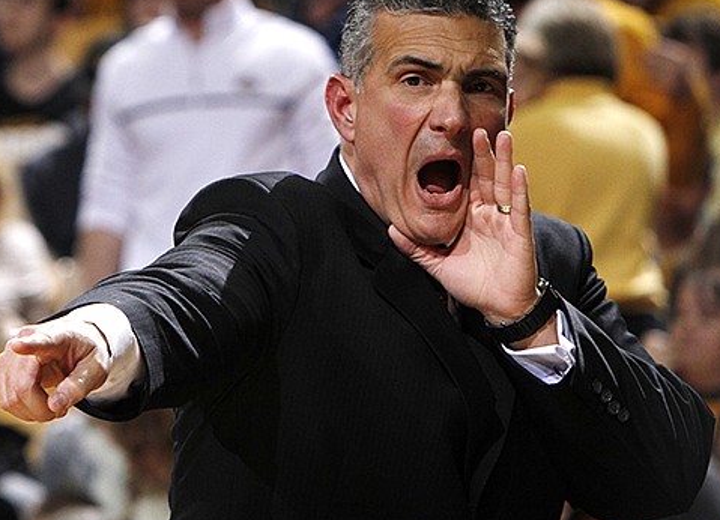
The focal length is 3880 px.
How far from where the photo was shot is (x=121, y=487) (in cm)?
1222

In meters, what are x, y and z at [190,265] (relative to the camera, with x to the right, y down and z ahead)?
(-0.22, 0.01, 5.12)

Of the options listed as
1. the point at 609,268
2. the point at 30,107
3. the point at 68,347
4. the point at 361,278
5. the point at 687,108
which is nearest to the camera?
the point at 68,347

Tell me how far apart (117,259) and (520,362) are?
22.4ft

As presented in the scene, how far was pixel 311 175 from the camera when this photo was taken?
1133cm

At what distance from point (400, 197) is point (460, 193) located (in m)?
0.09

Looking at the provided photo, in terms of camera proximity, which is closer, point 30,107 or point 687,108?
point 687,108

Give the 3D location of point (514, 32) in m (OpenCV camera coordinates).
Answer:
(0.23, -0.33, 5.69)

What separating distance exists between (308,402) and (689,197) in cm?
840

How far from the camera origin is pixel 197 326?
4.95 meters

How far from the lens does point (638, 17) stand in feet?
45.2

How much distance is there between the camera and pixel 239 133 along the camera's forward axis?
452 inches

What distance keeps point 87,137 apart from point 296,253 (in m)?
11.0

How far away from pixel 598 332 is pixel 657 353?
583cm

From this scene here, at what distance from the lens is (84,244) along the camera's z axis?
40.1 feet

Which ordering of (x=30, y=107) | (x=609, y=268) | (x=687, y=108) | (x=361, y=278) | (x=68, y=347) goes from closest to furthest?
(x=68, y=347) < (x=361, y=278) < (x=609, y=268) < (x=687, y=108) < (x=30, y=107)

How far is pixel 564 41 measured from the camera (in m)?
11.3

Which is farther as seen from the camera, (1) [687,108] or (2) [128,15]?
(2) [128,15]

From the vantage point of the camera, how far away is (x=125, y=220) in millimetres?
12026

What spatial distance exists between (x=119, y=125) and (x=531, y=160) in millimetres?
1597

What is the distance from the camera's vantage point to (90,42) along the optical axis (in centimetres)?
1872

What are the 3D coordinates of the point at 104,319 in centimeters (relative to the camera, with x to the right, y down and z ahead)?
(-31, 7, 474)

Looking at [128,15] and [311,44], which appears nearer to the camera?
[311,44]
